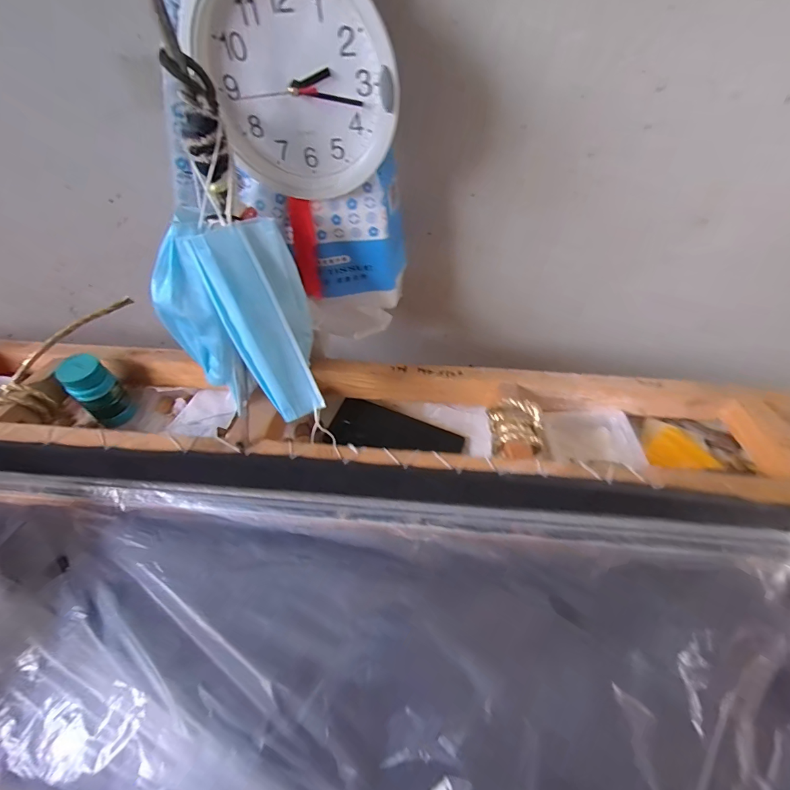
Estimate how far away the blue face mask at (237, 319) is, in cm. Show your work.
Endpoints: (237, 221), (238, 412)
Physical size: about 17.4 cm
Apparent size = sqrt((238 - 237)^2 + (412 - 221)^2) = 191 px
Focal length: about 390 px
Depth = focal length * physical size / apparent size = 390 * 17.4 / 191 = 35.5 cm
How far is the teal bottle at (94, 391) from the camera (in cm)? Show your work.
Endpoints: (64, 358), (128, 422)
Physical size: about 11.0 cm
Apparent size = sqrt((128 - 64)^2 + (422 - 358)^2) = 91 px
Depth = focal length * physical size / apparent size = 390 * 11.0 / 91 = 47.1 cm
